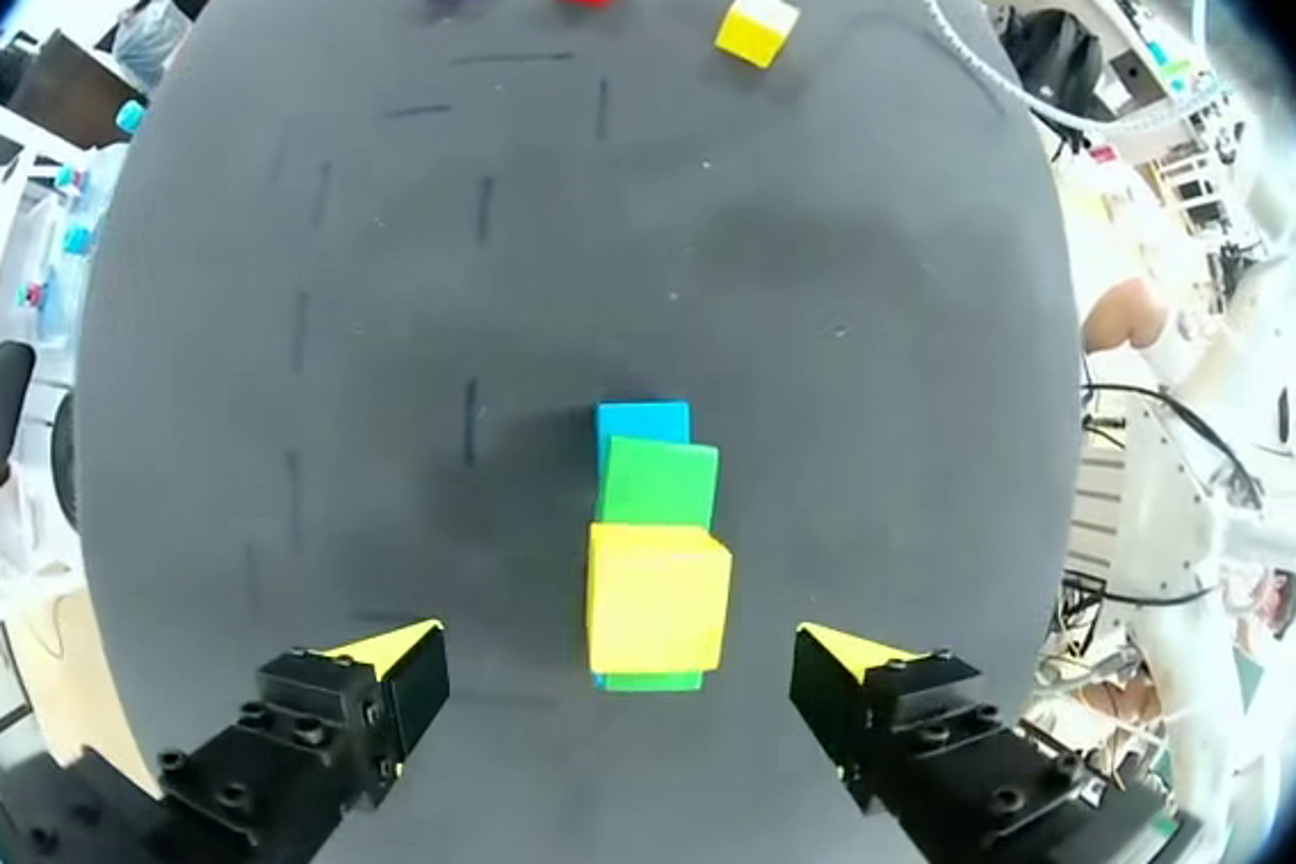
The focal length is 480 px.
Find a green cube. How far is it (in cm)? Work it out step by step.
Position in the image: (658, 479)
Opposite edges: (604, 478), (715, 489)
Span in pixels = √((715 − 604)² + (489 − 478)²) = 112 px
Actual span ≈ 3.1 cm
Depth = focal length × actual span ÷ span in pixels = 480 × 3.1 ÷ 112 = 13.3 cm
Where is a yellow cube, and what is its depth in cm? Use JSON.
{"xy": [658, 580], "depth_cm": 10.2}
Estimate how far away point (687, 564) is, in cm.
10.2
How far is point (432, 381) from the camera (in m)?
0.18
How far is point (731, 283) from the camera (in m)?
0.19
